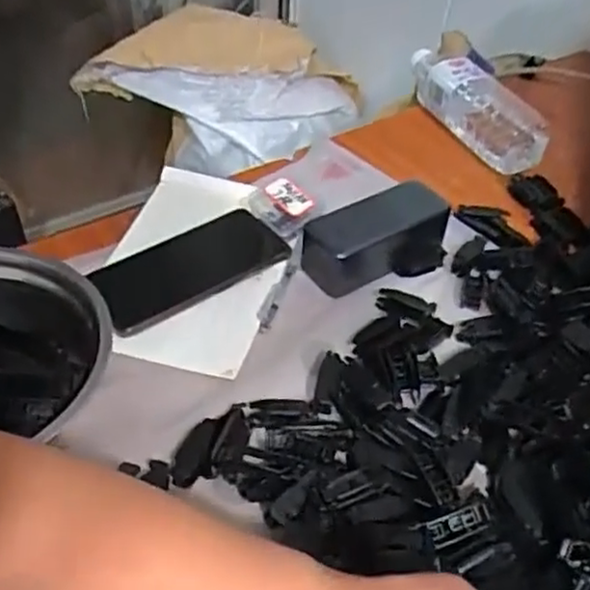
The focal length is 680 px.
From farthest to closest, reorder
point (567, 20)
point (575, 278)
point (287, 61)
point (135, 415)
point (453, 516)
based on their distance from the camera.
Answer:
point (287, 61), point (567, 20), point (575, 278), point (135, 415), point (453, 516)

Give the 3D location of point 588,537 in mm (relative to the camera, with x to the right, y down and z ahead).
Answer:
(167, 138, 379)

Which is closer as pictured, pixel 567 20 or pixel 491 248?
pixel 491 248

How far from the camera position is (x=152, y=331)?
533 mm

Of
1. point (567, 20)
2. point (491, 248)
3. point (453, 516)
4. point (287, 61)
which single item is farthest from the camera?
point (287, 61)

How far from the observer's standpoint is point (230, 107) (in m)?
1.215

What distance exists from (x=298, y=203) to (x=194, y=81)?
666 millimetres

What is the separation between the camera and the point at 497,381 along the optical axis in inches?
19.54

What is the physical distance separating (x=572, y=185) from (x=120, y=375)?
0.534 meters

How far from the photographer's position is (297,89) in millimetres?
1188

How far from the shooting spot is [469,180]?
690 millimetres

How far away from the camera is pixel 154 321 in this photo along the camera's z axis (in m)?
0.534

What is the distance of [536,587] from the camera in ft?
1.175

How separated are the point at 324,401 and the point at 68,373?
177mm

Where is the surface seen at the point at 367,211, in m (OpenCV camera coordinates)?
(0.062, -0.071, 0.588)

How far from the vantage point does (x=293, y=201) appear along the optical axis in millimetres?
606

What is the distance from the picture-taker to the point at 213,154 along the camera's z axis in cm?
121.9

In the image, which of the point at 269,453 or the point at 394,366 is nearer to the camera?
the point at 269,453

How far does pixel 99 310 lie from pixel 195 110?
820mm

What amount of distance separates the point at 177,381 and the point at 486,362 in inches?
9.12

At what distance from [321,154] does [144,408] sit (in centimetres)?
33.7

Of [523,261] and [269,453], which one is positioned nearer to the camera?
[269,453]

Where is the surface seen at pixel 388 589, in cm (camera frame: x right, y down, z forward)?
(3.9, 12.1, 27.3)
